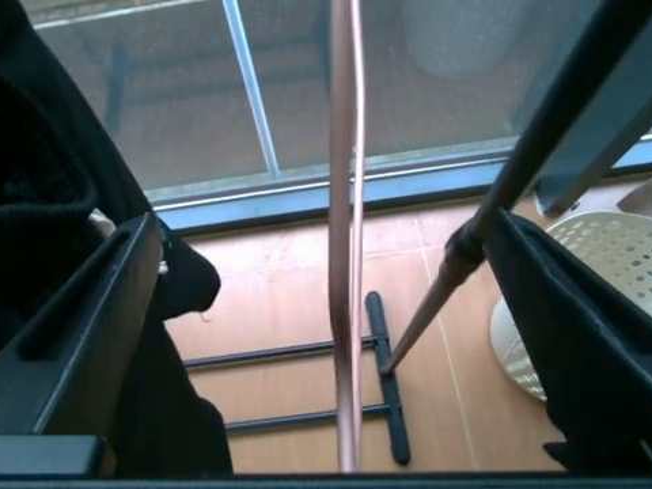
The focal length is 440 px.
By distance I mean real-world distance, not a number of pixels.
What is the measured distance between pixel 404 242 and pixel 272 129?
48.8 cm

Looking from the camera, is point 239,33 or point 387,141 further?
point 387,141

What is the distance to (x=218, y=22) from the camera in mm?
792

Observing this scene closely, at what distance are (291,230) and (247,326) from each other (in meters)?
0.309

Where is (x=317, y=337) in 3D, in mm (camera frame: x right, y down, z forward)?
(-26, 246, 1172)

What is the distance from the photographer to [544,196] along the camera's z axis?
127.8 cm

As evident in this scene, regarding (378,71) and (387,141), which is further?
(387,141)

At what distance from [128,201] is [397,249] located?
959mm

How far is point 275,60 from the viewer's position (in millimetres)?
887

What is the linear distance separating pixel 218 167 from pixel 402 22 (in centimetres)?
59.8

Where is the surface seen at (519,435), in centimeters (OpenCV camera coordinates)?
(45.1, 44.8, 106.4)

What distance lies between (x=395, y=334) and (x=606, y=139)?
0.650m

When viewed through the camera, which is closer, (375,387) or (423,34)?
(423,34)

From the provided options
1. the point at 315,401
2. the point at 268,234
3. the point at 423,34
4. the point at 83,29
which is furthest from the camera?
the point at 268,234

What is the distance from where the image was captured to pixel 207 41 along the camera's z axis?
0.824 m

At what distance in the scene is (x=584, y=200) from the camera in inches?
52.35

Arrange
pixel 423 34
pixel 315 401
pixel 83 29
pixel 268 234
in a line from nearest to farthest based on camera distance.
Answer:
1. pixel 83 29
2. pixel 423 34
3. pixel 315 401
4. pixel 268 234

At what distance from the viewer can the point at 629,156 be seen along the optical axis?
1.294 m

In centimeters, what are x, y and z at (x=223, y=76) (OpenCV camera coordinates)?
(-21.5, -35.0, 90.8)

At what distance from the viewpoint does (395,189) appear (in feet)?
4.201

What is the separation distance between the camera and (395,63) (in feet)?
3.092

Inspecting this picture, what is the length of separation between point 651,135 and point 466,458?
3.401ft

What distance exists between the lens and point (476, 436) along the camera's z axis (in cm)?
106.5
